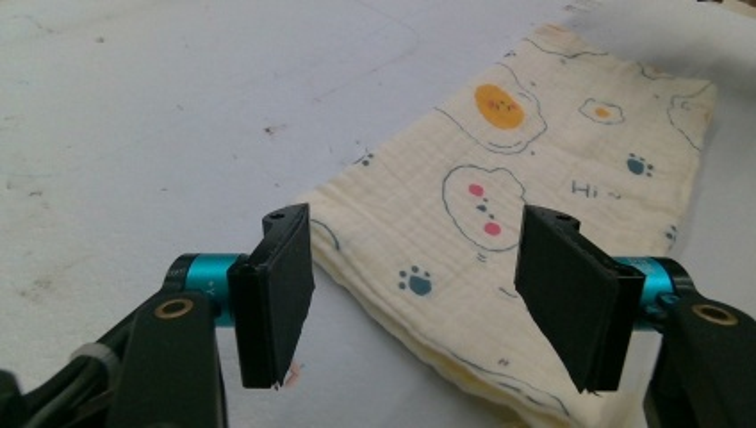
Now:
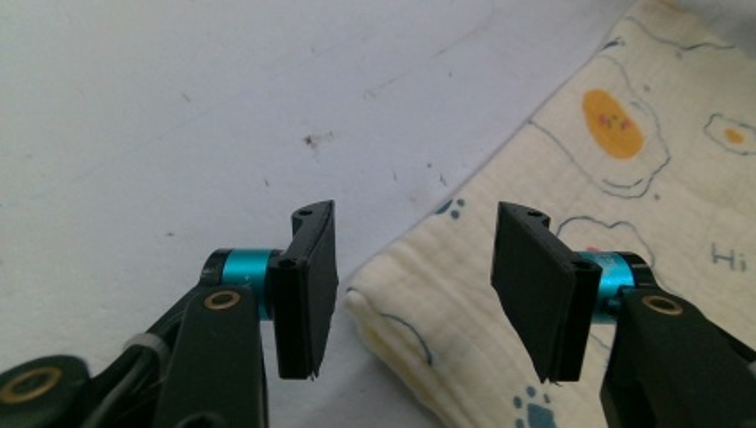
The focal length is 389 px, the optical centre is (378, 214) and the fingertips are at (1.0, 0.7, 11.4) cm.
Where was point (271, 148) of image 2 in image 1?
[240, 136]
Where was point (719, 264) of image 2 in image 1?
[577, 194]
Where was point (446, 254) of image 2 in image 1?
[358, 187]
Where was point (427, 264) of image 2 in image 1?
[343, 194]
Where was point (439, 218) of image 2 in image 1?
[355, 166]
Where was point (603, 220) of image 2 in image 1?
[485, 167]
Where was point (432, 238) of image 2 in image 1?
[348, 177]
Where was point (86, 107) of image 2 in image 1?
[108, 115]
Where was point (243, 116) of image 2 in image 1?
[221, 117]
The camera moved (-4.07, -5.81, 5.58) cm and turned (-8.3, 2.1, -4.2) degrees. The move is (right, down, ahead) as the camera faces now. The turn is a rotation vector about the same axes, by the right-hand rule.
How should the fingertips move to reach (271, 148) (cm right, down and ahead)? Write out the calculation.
Same point in image 1: (240, 136)
Lens distortion: small
Corrected for the turn = (240, 136) rotated by (8.3, -2.1, 4.2) degrees = (226, 62)
Parallax in y = 62 − 148 = -86 px
Pixels from centre = 62 − 214 = -152 px
Depth = (focal length × move down − pixels from centre × move ahead) / parallax = (389 × (-5.81) − (-152) × 5.58) / (-86) = (-2260.09 − (-848.16)) / (-86) = -1411.93 / (-86) = 16.4 cm
Right of the camera = (x − centre x) × depth / focal length = (271 − 378) × 16.4 / 389 = -4.5 cm
Down from the camera = (y − centre y) × depth / focal length = (148 − 214) × 16.4 / 389 = -2.8 cm
Offset = (right, down, depth) − fingertips = (-4.5, -2.8, 16.4) − (1.0, 0.7, 11.4) = (-5.5, -3.5, 5.0) cm
If I closed now, would that point be between the fingertips? no
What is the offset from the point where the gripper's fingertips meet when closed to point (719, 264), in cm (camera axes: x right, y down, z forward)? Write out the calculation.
Same point in image 1: (577, 194)
Lens distortion: small
Corrected for the turn = (577, 194) rotated by (8.3, -2.1, 4.2) degrees = (565, 152)
Parallax in x = 565 − 719 = -154 px
Pixels from centre = 565 − 378 = 187 px
Depth = (focal length × move right − pixels from centre × move ahead) / parallax = (389 × (-4.07) − 187 × 5.58) / (-154) = (-1583.23 − 1043.46) / (-154) = -2626.69 / (-154) = 17.1 cm
Right of the camera ≈ 15.2 cm
Down from the camera ≈ 2.2 cm
Offset = (right, down, depth) − fingertips = (15.2, 2.2, 17.1) − (1.0, 0.7, 11.4) = (14.2, 1.5, 5.7) cm
If I closed now, would that point be between the fingertips? no
